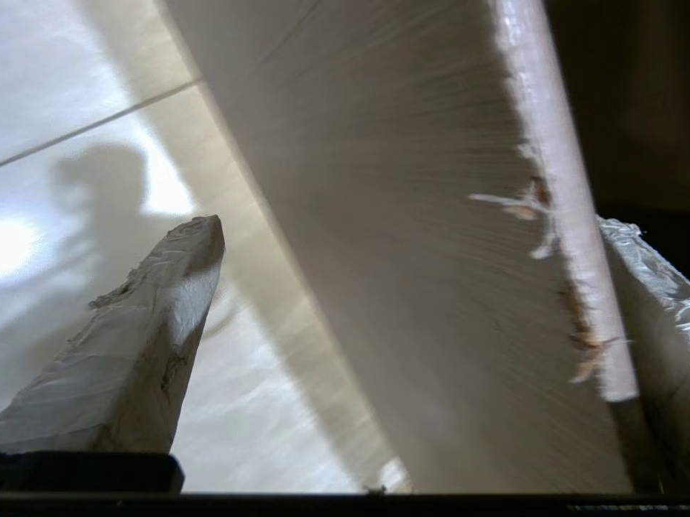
- From where the camera stands, is pixel (340, 450) or pixel (251, 265) closer? Reply in plain English.
- In this photo, of pixel (340, 450) and pixel (251, 265), the one closer to the camera is pixel (251, 265).
- Is pixel (61, 203) less than 0.2m out from the lens?
- Nope.
- What's the depth of pixel (158, 212) in this frame? Measure in meters. Reply in plain English.
- From where the picture was taken, pixel (158, 212) is about 0.386m away.
- Checking: how far is pixel (130, 109) from my camera right now? Measure in meters. Reply in plain English.
- Pixel (130, 109) has a depth from the camera of 0.369m.
- how far pixel (158, 212) from pixel (61, 203)
Measure in meters. Reply in plain English.
- The vector from pixel (158, 212) to pixel (61, 203) has a length of 0.069m.
